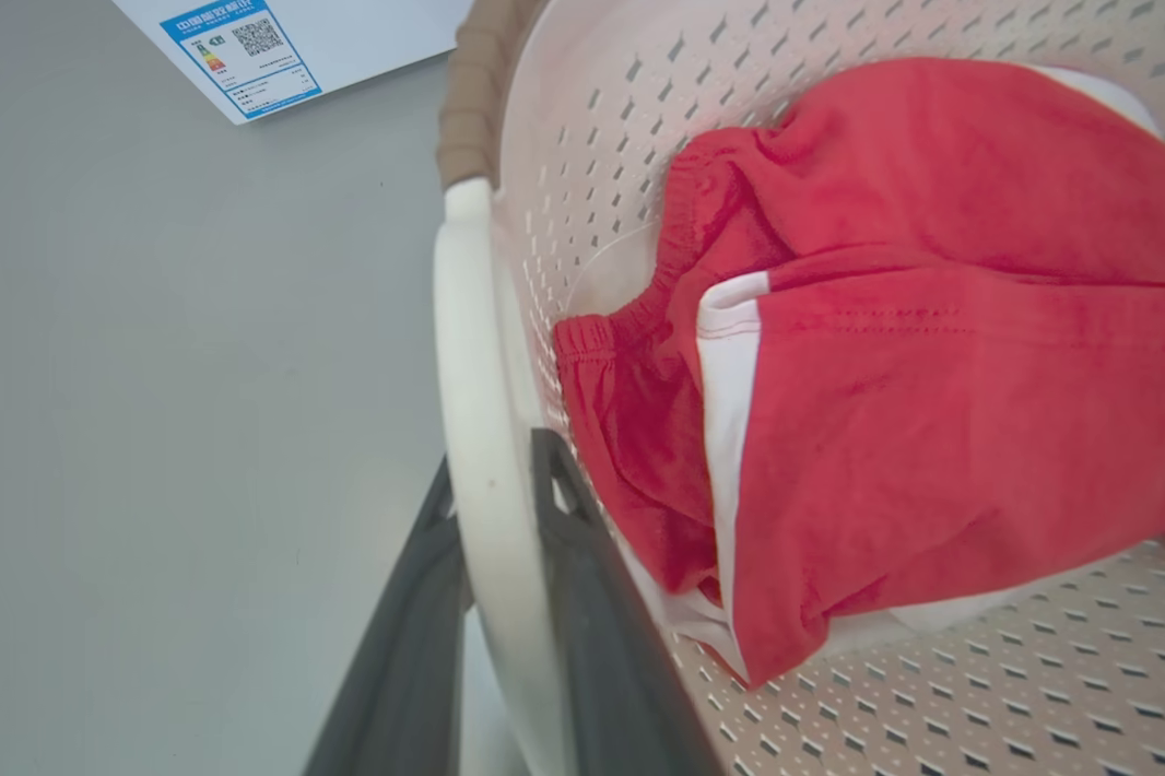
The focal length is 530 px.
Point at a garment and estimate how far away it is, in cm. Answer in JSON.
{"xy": [948, 324], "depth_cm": 13.9}
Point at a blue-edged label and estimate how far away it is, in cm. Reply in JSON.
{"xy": [228, 34], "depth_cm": 35.7}
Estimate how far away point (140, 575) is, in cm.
43.6
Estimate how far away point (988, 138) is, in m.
0.155
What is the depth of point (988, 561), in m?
0.151
